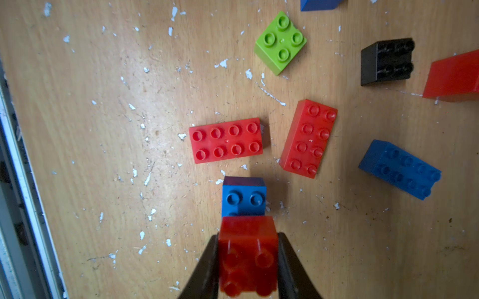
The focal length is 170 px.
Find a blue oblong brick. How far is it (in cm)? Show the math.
Position in the image: (243, 199)
Edge pixels: (222, 196), (266, 198)
Span in pixels = sqrt((266 - 222)**2 + (198 - 196)**2) = 44 px
Physical span ~ 3.0 cm
Distance = focal length * physical span / span in pixels = 170 * 3.0 / 44 = 11.6 cm
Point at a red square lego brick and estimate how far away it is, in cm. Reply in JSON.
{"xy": [247, 258], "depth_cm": 7.7}
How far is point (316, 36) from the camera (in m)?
0.156
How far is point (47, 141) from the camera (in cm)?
16.5
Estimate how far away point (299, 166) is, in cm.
15.3
